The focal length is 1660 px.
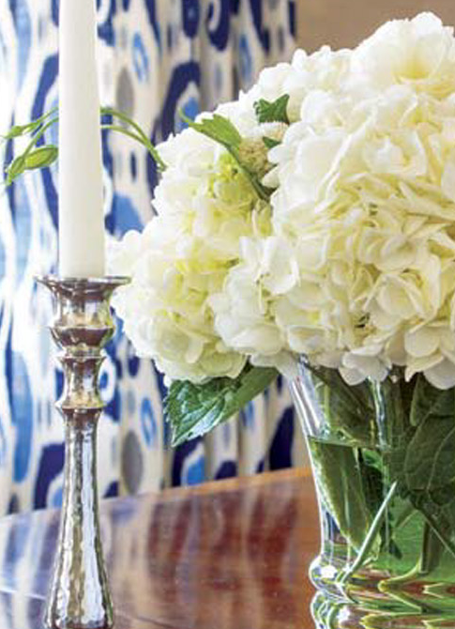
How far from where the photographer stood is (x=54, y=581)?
2.33 feet

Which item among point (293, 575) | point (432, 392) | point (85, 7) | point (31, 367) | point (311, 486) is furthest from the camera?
point (31, 367)

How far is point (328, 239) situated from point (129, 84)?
2657 mm

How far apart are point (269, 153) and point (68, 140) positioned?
15cm

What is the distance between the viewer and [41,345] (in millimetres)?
3237

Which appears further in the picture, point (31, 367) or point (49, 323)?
point (31, 367)

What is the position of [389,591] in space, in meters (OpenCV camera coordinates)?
(0.08, 0.14, 0.84)

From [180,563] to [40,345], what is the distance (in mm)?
1974

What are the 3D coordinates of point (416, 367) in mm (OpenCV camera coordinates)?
(86, 24, 754)

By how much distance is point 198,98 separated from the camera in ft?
11.5

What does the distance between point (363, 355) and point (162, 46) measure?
2728mm

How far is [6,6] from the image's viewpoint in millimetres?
3186

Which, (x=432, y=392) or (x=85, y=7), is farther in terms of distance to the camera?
(x=432, y=392)

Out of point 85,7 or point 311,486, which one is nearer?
point 85,7

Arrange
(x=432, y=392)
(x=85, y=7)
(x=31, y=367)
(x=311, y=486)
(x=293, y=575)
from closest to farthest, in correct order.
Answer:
1. (x=85, y=7)
2. (x=432, y=392)
3. (x=293, y=575)
4. (x=311, y=486)
5. (x=31, y=367)

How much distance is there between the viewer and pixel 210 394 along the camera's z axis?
0.90 meters

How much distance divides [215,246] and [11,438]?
2.48 m

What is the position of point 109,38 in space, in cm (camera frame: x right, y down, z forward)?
(-24, -56, 334)

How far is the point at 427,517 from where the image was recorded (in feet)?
2.61

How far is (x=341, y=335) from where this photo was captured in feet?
2.51

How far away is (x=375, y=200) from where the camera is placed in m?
0.76

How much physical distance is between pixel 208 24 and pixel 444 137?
9.39ft

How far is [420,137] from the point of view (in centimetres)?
77
